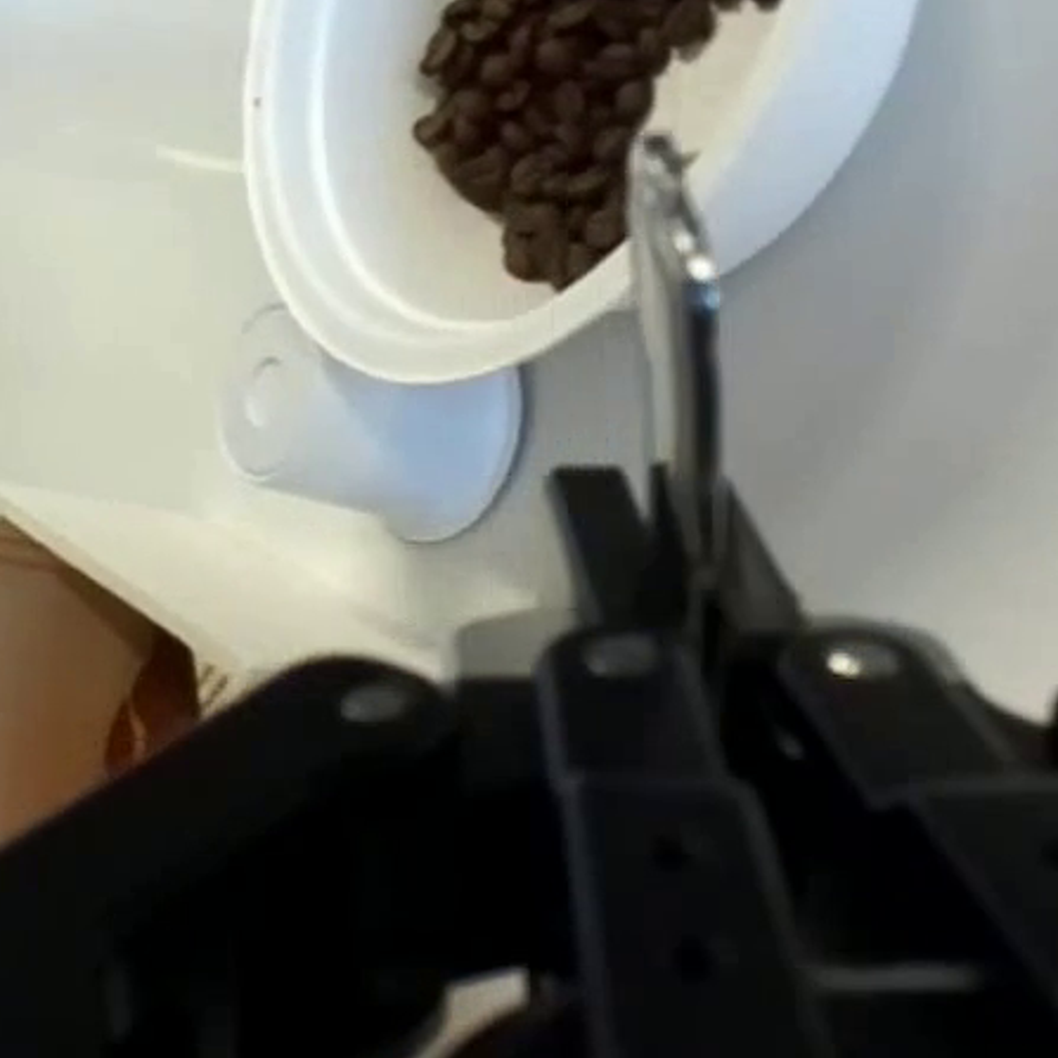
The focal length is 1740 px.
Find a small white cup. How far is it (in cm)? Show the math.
Position in the image: (339, 436)
Edge pixels: (223, 389), (511, 468)
Size in the image = √((511 - 223)² + (468 - 389)²) = 299 px
True size ≈ 5.9 cm
Depth = focal length · true size / size in the image = 1740 · 5.9 / 299 = 34.3 cm
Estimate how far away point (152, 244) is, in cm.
50.2
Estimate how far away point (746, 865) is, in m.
0.10
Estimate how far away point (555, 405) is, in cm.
34.3
